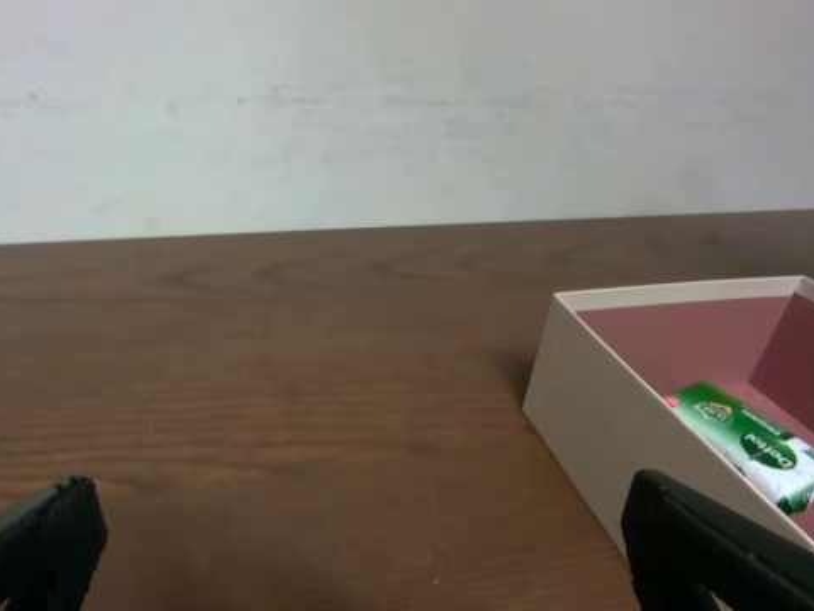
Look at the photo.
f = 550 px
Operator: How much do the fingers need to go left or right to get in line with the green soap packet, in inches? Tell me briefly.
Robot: It comes to 9.0 inches to the right.
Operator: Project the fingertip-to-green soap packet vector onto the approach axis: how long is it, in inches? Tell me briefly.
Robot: Looks like 5.9 inches.
